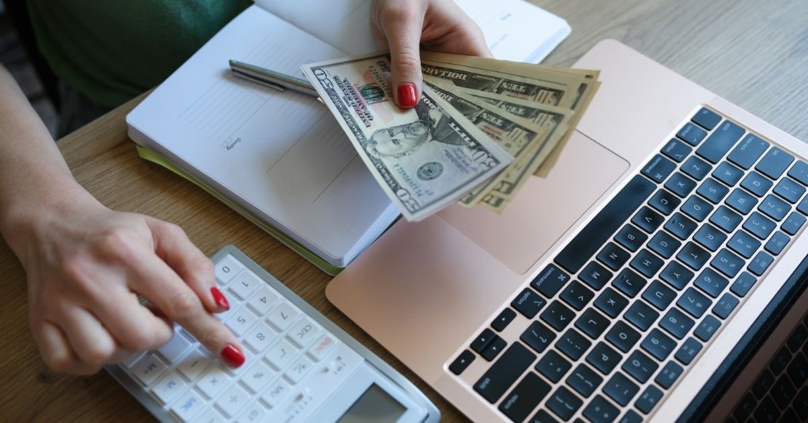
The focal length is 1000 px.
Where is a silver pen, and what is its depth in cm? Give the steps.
Location: (271, 79)
Endpoints: (230, 65), (319, 95)
Apparent span = sqrt((319 - 230)**2 + (95 - 65)**2) = 94 px
Actual span ~ 7.3 cm
Distance from the camera = focal length * actual span / apparent span = 1000 * 7.3 / 94 = 77.7 cm
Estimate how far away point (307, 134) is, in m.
0.754
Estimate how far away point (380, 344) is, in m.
0.674
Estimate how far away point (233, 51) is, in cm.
80.2
